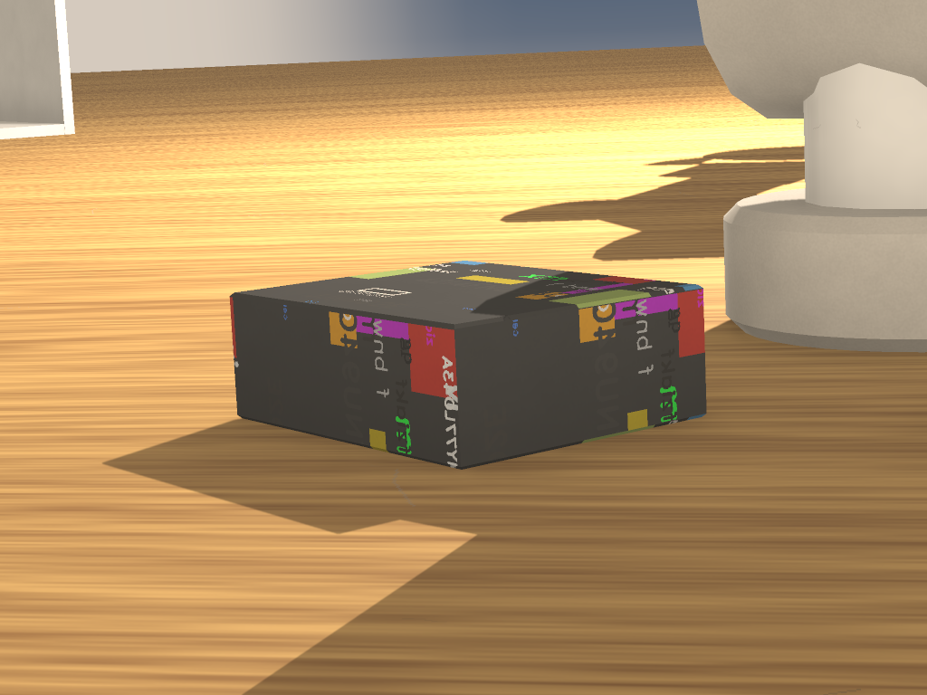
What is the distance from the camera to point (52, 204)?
1.107 meters

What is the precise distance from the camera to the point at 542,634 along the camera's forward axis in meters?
0.296

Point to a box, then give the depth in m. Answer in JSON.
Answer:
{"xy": [470, 359], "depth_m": 0.405}

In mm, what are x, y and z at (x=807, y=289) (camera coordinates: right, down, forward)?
(90, -15, 526)

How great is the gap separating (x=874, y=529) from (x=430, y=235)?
52.2cm

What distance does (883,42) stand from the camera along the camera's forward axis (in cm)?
52.1

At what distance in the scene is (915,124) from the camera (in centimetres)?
52.7

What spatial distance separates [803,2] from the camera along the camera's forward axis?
0.532 metres

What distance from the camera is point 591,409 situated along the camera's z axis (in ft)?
1.400

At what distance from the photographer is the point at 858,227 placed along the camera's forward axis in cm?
51.6

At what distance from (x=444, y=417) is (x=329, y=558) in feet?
0.231

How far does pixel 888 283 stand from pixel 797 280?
26mm

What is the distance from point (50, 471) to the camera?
0.425 m

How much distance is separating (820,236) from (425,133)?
113.6 centimetres

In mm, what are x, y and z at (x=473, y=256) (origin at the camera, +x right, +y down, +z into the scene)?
(4, -35, 773)

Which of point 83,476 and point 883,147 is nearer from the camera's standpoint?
point 83,476

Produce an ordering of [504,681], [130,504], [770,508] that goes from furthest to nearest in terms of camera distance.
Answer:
[130,504]
[770,508]
[504,681]

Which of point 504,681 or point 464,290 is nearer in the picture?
point 504,681
